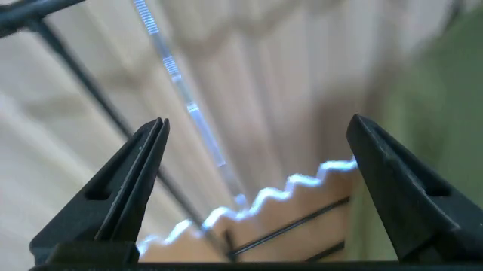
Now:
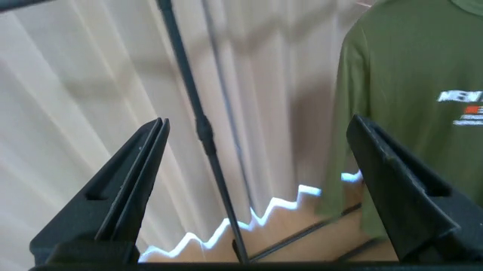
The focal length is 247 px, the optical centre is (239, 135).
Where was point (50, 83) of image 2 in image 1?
out of view
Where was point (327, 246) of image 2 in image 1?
[316, 238]
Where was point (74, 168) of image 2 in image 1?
[50, 183]
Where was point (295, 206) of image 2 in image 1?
[286, 197]
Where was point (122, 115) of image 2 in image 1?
[83, 133]
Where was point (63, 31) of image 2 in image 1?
out of view
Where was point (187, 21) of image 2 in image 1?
[126, 37]
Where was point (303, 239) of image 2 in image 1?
[291, 231]
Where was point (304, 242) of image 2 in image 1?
[293, 234]
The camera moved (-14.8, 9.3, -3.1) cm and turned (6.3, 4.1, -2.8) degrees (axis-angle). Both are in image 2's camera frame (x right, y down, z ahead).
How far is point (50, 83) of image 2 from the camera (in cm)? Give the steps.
In image 1: out of view, so can't triangulate
Depth: about 52.8 cm
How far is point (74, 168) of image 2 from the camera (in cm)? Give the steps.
In image 1: (50, 183)
Lens distortion: small
Without the rotation = (50, 183) rotated by (-6.3, -4.1, 2.8) degrees = (11, 205)
Parallax in x = 11 - 74 = -63 px
Pixels from centre = 11 - 239 = -228 px
Depth = (focal length * move right - pixels from centre * move ahead) / parallax = (247 * (-14.8) - (-228) * (-3.1)) / (-63) = (-3655.6 - 706.8) / (-63) = -4362.4 / (-63) = 69.2 cm
